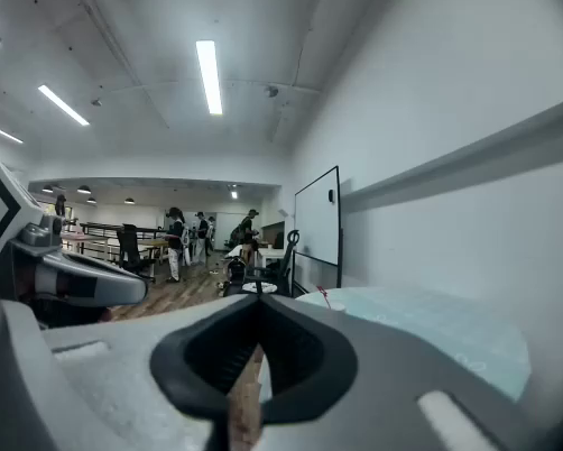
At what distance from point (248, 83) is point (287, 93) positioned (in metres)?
0.609

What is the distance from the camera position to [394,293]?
3.057 feet

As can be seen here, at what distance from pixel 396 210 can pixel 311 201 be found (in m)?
1.060

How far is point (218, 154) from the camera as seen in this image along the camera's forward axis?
10.831 ft

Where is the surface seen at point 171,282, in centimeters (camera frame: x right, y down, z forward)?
(-220.1, 119.7, 295.6)

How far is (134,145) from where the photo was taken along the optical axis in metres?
2.871

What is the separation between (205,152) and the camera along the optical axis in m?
3.245

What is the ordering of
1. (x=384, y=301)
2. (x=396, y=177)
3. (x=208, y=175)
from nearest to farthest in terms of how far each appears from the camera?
(x=384, y=301), (x=396, y=177), (x=208, y=175)

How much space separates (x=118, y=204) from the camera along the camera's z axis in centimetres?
431.2

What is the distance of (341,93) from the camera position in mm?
1582

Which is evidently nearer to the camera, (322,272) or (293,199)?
(322,272)

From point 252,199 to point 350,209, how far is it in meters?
4.053

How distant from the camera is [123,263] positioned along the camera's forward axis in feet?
7.328

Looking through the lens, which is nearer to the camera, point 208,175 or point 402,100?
point 402,100

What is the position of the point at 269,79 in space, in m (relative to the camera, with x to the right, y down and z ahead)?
(-0.115, -2.080, 1.926)

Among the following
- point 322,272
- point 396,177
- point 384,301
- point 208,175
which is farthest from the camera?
point 208,175

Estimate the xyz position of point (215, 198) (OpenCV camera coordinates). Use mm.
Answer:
(-2107, -875, 5149)

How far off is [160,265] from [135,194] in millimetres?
2735

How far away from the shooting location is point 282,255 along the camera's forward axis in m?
2.913

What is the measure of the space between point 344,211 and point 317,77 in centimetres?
186.6

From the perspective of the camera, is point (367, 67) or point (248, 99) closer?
point (367, 67)

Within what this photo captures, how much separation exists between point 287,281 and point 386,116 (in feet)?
6.100

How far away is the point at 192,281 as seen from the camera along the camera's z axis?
3.261 m
